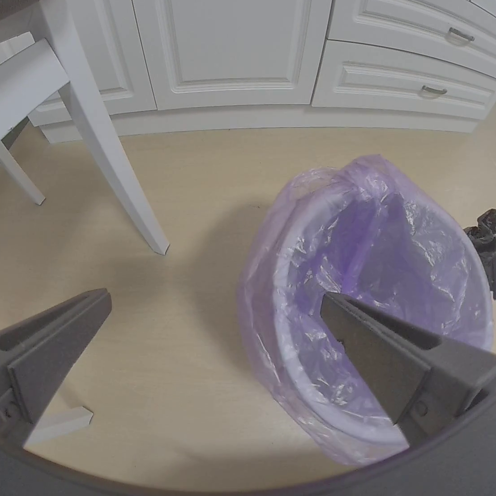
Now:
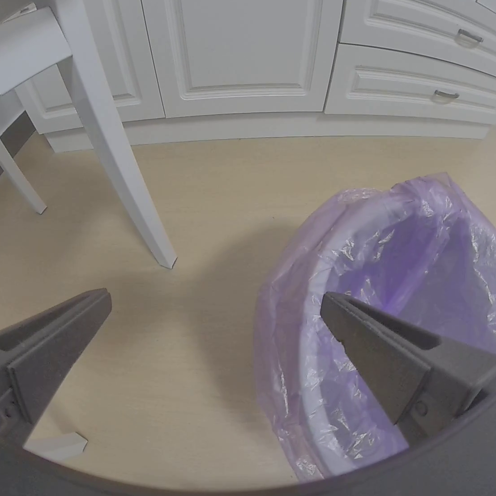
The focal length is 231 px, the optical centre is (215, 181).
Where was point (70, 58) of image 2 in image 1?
[68, 84]
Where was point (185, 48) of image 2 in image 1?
[175, 44]
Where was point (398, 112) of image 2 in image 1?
[385, 105]
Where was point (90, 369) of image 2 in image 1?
[93, 348]
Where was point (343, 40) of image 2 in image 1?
[331, 37]
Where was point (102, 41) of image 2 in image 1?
[94, 38]
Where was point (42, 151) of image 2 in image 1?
[37, 142]
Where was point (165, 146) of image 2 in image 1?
[157, 136]
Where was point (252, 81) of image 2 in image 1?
[241, 75]
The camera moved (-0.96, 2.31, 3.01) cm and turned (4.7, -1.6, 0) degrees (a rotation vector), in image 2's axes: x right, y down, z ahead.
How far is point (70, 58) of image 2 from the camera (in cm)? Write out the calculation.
In image 1: (68, 84)
Lens distortion: too large to triangulate
Depth ≈ 13.8 cm
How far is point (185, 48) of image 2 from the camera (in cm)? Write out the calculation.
In image 1: (175, 44)
Lens distortion: too large to triangulate
Depth ≈ 44.1 cm
